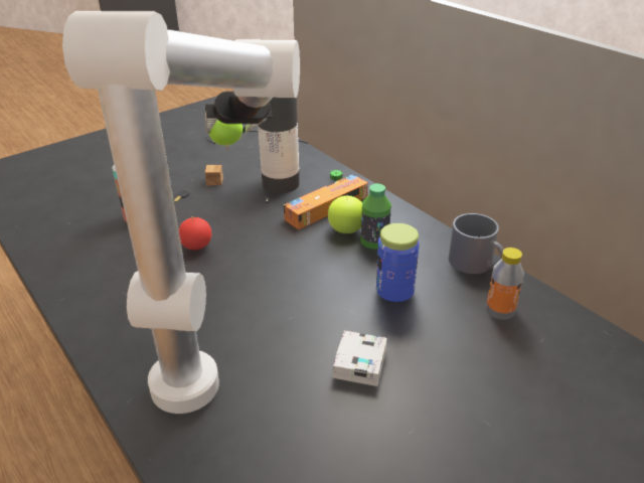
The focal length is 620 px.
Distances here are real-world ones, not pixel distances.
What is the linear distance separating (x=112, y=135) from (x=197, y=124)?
108.2 cm

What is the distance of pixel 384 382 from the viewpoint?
3.188 feet

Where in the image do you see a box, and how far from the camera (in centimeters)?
[322,201], 133.1 centimeters

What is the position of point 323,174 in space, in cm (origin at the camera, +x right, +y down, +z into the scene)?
(0.4, -16.1, 150.5)

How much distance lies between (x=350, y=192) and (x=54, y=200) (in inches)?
26.75

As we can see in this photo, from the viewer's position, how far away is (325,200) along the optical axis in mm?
1334

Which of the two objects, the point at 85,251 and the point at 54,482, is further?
the point at 54,482

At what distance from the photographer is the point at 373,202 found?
120.7cm

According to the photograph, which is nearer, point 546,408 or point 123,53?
point 123,53

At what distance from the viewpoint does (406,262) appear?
42.03 inches

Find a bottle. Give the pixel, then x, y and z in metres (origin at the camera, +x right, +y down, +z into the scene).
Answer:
(280, 147), at (-0.092, -0.206, 1.366)

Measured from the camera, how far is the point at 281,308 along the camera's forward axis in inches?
43.84

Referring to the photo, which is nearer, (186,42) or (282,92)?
(186,42)

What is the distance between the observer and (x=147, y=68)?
62.8cm

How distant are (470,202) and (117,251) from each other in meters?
0.900

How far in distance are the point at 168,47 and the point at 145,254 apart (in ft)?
0.832

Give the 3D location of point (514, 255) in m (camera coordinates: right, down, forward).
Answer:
(0.315, 0.022, 1.030)

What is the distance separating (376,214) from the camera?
1210mm

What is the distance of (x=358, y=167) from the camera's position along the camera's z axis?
1.980 m
